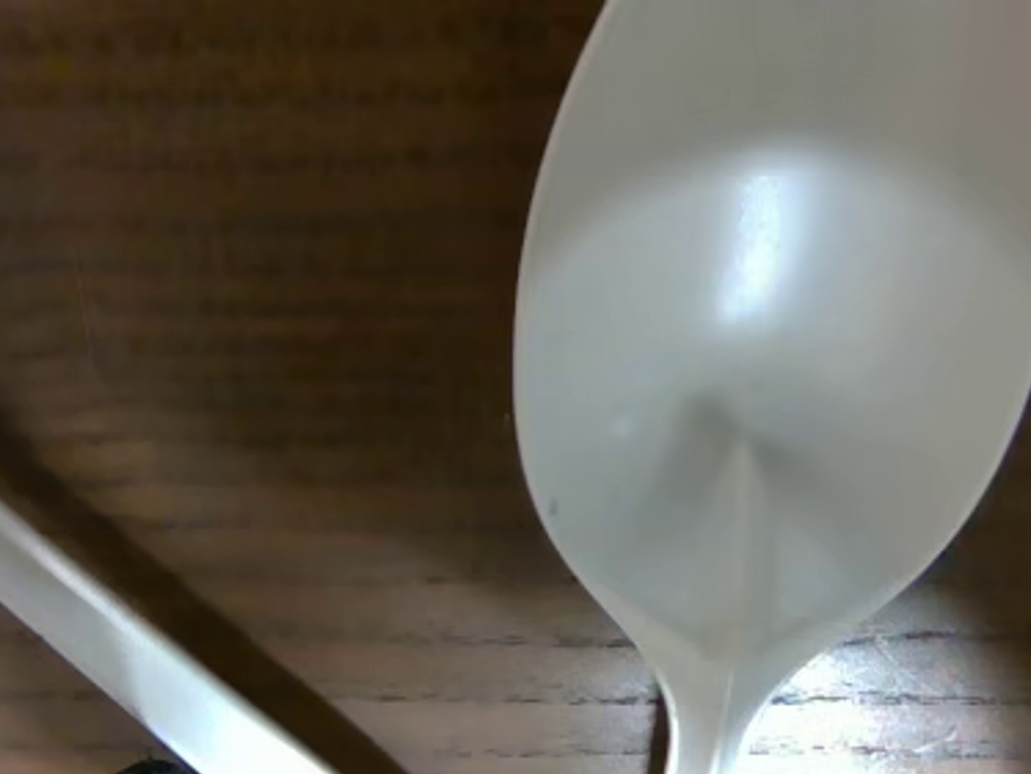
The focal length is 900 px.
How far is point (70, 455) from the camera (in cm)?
8.1
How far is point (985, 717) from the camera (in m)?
0.092
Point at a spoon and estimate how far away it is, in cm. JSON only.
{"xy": [789, 271], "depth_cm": 6.8}
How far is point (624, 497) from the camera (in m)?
0.074
